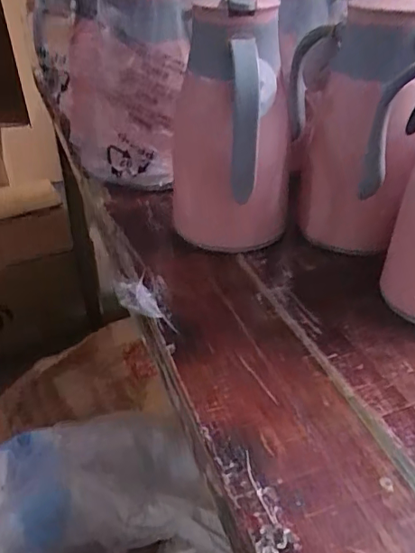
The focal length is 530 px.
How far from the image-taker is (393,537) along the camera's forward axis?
329 millimetres

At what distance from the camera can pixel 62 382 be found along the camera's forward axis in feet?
4.050

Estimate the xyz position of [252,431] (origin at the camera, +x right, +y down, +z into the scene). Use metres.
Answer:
(0.034, 0.119, 0.397)

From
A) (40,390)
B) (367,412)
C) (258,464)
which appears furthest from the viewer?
(40,390)

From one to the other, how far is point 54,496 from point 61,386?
1.674 feet

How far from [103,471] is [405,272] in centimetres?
54.1

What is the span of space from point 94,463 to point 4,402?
52.9 cm

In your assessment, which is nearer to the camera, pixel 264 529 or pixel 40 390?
pixel 264 529

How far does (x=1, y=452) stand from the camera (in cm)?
83.2

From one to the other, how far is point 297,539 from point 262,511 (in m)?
0.029

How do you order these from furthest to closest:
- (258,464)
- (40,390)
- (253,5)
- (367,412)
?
1. (40,390)
2. (253,5)
3. (367,412)
4. (258,464)

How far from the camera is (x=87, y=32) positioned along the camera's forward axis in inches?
31.24

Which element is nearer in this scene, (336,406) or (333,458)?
(333,458)

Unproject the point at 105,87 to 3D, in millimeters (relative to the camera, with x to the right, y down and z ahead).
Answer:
(-139, -257, 735)

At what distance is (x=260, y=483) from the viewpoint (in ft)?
1.181

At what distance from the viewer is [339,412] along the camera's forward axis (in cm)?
41.9

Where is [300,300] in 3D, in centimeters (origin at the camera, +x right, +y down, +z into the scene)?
(9.6, 2.5, 53.9)

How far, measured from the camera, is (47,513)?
28.72 inches

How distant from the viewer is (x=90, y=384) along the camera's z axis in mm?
1234

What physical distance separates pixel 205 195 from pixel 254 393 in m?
0.333

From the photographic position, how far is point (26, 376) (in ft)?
4.157

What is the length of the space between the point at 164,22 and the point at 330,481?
1.961ft

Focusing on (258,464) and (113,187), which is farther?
(113,187)
